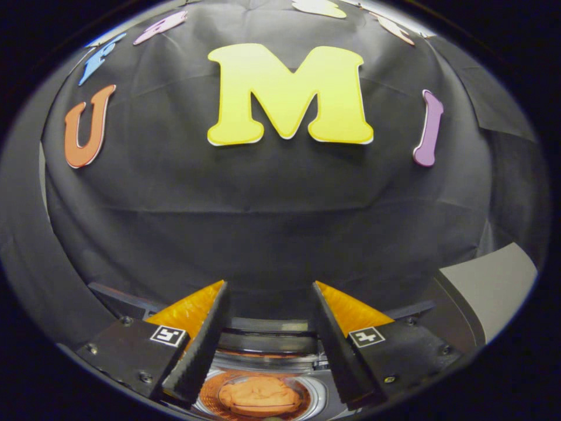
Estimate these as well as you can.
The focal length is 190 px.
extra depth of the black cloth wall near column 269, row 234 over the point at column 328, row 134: 3.4 in
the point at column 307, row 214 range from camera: 16.3 in
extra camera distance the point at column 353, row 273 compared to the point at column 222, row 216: 2.6 in
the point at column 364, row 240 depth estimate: 17.6 in
